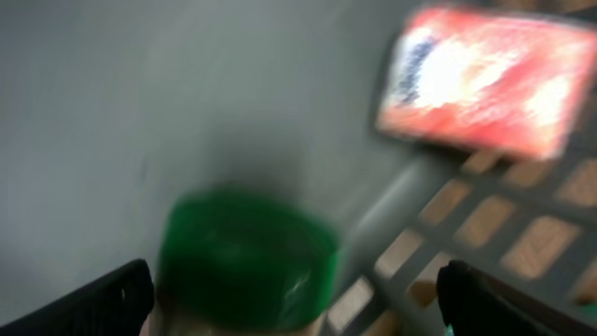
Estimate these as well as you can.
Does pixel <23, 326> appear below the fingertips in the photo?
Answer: yes
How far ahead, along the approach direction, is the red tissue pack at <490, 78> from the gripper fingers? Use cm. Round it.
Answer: about 6 centimeters
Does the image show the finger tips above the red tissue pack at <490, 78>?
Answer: no
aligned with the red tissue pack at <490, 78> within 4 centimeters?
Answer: no
